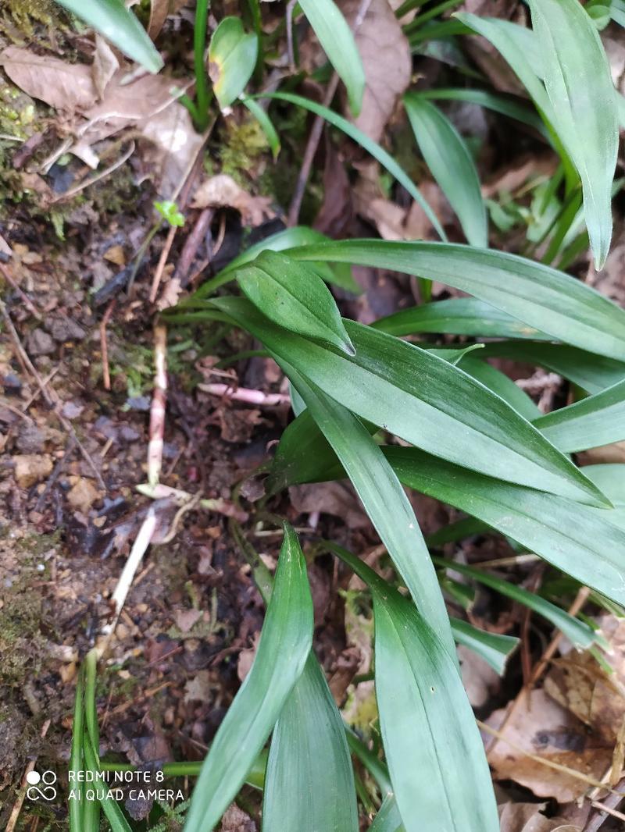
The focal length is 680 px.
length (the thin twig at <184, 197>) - 4.0 inches
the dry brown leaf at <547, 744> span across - 1.8 inches
